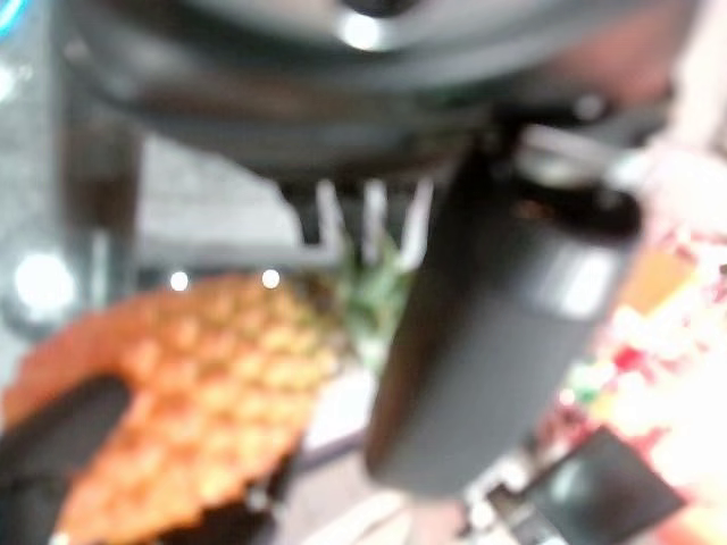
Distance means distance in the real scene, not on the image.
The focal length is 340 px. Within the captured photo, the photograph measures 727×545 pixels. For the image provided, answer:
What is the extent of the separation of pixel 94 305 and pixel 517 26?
0.262m

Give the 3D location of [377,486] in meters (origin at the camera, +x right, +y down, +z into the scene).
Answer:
(-0.001, 0.061, 0.104)

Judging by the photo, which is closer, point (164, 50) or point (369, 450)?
point (164, 50)

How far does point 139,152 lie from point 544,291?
0.205m

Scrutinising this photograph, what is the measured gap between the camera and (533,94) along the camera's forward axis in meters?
0.045

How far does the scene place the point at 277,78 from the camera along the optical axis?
0.043 meters

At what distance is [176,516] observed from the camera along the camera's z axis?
145 mm

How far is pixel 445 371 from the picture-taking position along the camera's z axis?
62mm

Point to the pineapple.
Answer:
[181, 386]

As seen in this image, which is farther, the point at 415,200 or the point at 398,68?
the point at 415,200

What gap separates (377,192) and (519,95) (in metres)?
0.109

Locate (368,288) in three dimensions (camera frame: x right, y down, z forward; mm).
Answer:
(-6, 2, 177)

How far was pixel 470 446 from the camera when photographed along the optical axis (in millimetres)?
70

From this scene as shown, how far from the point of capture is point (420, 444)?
7.5cm

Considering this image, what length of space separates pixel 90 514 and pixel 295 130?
16.6 cm

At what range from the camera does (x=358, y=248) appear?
6.78 inches

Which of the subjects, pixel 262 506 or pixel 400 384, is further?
pixel 262 506

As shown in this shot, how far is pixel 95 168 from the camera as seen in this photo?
167mm
